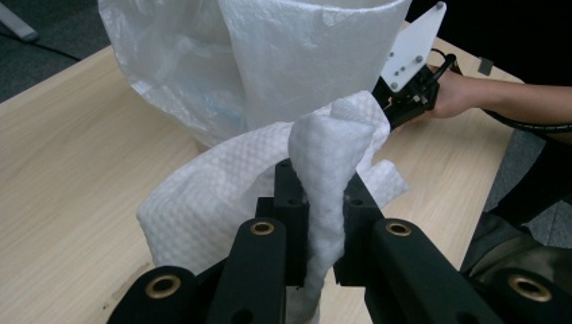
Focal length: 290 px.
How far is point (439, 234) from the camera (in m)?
0.369
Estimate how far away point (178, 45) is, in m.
0.208
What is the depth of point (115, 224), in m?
0.330
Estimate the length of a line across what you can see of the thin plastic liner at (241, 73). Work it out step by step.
True size ~ 19.6 cm
Edges: (124, 73), (378, 73)
Apparent size = 378 - 124 = 254 px
